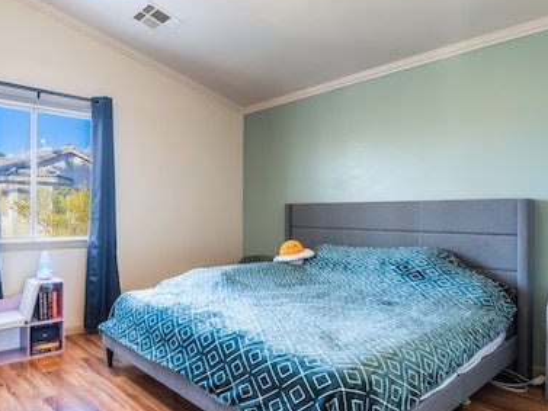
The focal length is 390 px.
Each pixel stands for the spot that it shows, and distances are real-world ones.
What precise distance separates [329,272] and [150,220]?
1905 millimetres

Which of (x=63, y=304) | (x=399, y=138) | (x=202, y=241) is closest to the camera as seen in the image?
(x=63, y=304)

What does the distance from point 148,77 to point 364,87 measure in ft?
7.15

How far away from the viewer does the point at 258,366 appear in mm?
1728

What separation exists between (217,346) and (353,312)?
35.7 inches

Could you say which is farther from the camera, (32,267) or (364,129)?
(364,129)

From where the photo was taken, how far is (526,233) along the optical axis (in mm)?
3048

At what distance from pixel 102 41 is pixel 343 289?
10.5 ft

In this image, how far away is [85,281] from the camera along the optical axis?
3.47 metres

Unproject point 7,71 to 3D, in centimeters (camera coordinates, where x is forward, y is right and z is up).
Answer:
(301, -227, 115)

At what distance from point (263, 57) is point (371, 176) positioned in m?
1.51

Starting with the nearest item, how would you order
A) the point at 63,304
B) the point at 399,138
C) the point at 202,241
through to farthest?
1. the point at 63,304
2. the point at 399,138
3. the point at 202,241

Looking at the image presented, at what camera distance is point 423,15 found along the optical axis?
306 cm

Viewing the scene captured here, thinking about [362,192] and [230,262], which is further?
[230,262]

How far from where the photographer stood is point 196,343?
79.3 inches

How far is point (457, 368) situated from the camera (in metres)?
2.16

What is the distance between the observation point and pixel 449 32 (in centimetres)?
328

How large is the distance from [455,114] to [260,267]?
6.61 feet

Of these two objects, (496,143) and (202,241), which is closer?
(496,143)

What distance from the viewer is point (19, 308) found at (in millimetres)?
2912

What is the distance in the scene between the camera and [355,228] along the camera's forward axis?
391 centimetres

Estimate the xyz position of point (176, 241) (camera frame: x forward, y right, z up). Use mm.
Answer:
(4260, -1118, -416)

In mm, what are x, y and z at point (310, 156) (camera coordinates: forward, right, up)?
(4354, 347, 522)
